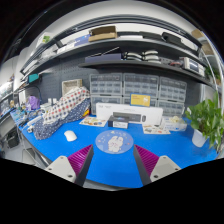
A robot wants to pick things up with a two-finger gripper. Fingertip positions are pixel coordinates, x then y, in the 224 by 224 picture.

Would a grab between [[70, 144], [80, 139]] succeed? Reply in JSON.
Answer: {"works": false, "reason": "misses"}

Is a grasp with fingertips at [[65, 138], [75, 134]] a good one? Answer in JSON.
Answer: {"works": true}

